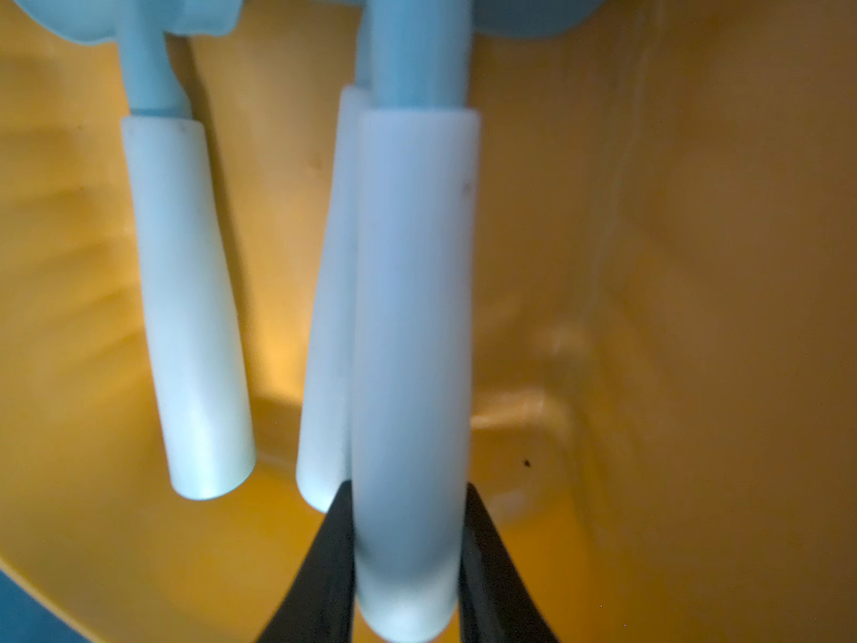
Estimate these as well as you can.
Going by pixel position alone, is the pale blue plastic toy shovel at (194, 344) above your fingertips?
yes
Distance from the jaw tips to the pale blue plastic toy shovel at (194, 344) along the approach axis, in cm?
approx. 1.7 cm
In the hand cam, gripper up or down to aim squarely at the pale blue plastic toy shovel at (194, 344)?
up
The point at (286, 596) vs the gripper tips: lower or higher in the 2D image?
lower
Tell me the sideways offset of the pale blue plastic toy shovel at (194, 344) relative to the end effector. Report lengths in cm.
5.2 cm to the left
